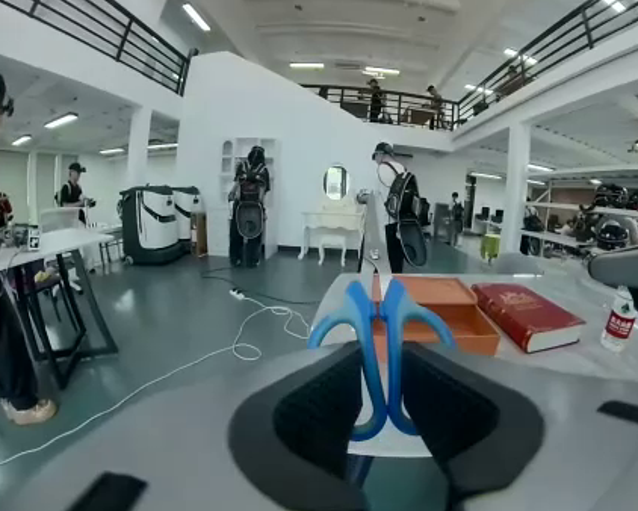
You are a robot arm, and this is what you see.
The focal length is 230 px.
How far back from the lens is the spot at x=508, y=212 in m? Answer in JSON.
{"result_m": 2.61}
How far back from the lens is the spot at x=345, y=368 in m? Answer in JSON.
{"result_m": 0.10}
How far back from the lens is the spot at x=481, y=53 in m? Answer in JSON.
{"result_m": 3.05}
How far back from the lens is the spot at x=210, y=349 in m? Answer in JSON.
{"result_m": 1.50}
